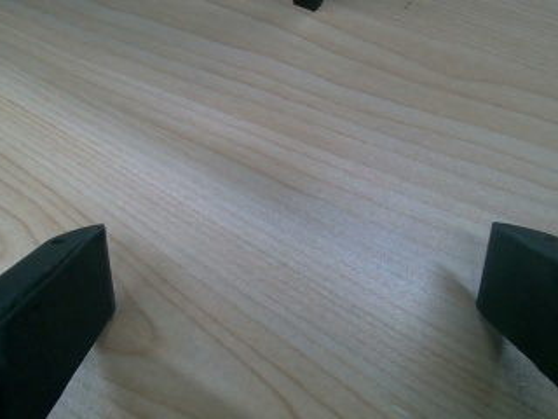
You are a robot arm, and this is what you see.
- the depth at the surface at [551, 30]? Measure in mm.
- 147 mm
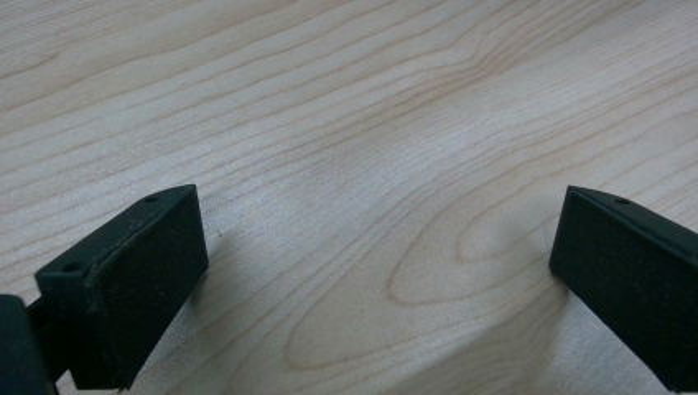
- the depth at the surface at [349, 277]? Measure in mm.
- 94 mm
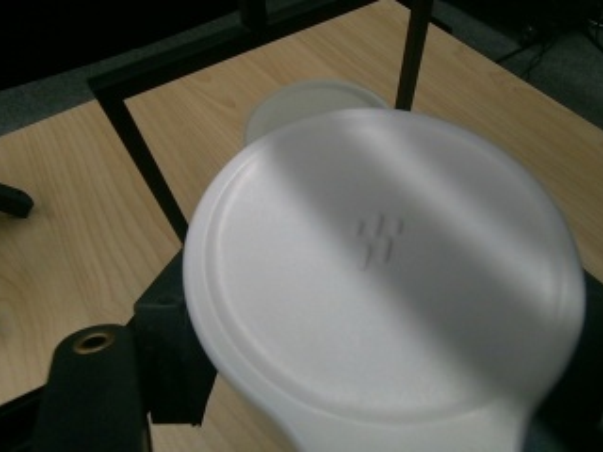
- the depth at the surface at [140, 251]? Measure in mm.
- 299 mm
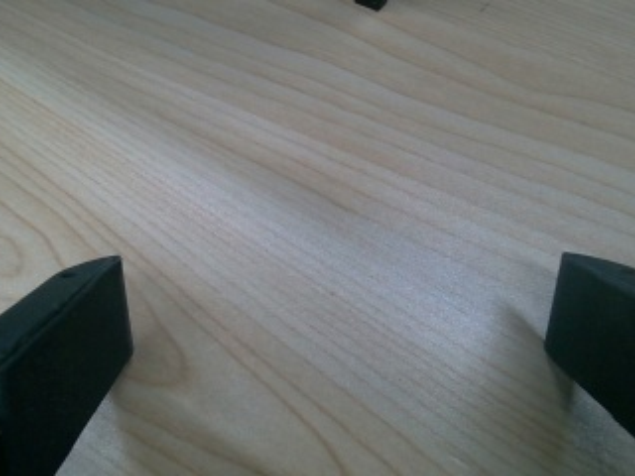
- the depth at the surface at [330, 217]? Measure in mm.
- 111 mm
